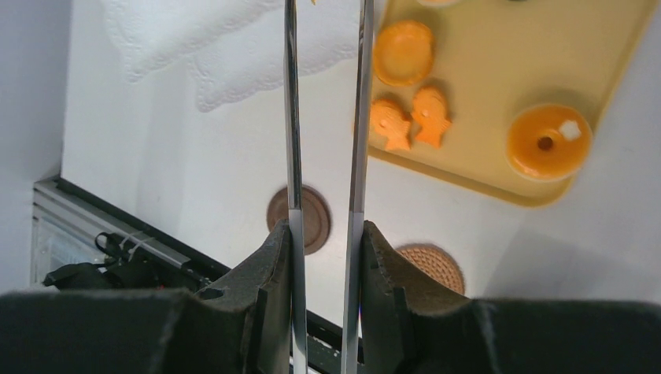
From where the picture was taken, the surface at (172, 128) is about 49.1 cm away.
Of the surface at (534, 220) and the surface at (197, 169), the one with the larger depth is the surface at (197, 169).
The surface at (621, 240) is at a depth of 30.9 cm.
Between the surface at (519, 264) and the surface at (534, 220), the distance is 4.8 cm.
From the lens, the surface at (519, 264) is about 34.5 cm away.
The distance between the lens and the surface at (274, 134) is 42.9 cm.
The distance of the surface at (197, 169) from the surface at (274, 134) is about 13.7 cm.
Judging by eye, the surface at (242, 268) is 9.1 cm from the camera.
